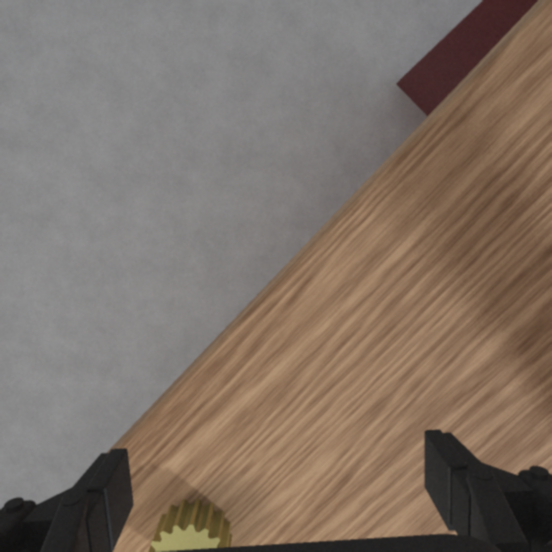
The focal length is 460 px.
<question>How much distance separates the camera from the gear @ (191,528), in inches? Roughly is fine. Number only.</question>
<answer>10</answer>
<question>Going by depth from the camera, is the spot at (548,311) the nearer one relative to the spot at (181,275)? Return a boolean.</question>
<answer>True</answer>
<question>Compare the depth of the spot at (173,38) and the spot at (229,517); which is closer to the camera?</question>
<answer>spot at (229,517)</answer>
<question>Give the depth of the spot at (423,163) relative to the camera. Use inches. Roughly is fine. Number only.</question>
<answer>10</answer>
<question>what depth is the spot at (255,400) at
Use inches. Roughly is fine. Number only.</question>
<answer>11</answer>
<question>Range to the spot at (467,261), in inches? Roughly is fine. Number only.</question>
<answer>10</answer>
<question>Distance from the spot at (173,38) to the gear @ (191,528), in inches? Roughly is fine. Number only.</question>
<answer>40</answer>
